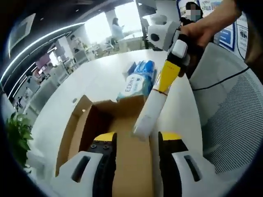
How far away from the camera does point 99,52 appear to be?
355.9 cm

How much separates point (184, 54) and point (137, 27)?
4186 millimetres

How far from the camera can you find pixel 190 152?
5.4 centimetres

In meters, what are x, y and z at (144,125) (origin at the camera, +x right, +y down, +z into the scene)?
(0.015, 0.045, 0.124)

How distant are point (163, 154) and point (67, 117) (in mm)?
465

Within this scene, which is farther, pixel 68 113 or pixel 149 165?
pixel 68 113

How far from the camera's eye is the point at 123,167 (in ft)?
0.54

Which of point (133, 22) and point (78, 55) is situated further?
point (133, 22)

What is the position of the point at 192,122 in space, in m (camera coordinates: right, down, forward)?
(0.176, 0.081, 0.214)

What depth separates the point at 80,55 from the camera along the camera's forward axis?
6.838 feet

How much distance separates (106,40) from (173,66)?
4639 mm

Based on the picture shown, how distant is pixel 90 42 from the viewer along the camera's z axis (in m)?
3.67

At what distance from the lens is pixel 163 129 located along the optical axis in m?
0.23

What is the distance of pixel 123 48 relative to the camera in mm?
2360

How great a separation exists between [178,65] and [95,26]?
17.128ft

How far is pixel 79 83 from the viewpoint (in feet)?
1.87

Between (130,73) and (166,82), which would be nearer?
(166,82)
